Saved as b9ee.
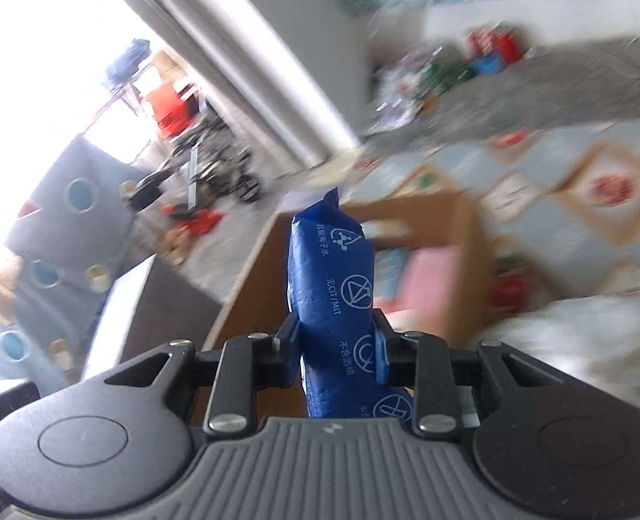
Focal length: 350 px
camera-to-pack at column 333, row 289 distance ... 13cm
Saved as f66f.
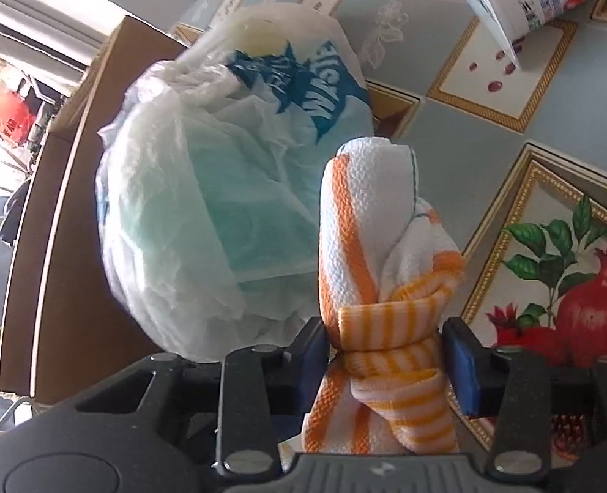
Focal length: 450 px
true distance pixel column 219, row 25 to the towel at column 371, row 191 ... 23cm
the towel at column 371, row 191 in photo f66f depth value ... 13cm
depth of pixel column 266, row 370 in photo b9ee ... 9cm
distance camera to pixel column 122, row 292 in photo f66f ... 27cm
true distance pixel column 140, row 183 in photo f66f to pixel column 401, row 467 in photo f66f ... 21cm
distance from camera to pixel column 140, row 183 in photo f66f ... 23cm
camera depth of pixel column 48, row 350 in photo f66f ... 29cm
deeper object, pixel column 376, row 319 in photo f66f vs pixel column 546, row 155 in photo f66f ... Pixel column 546, row 155 in photo f66f
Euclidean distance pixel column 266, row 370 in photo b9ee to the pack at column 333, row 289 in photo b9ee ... 4cm
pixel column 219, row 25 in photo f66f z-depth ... 29cm
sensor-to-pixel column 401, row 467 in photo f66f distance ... 6cm
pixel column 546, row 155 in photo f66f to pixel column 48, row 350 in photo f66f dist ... 34cm
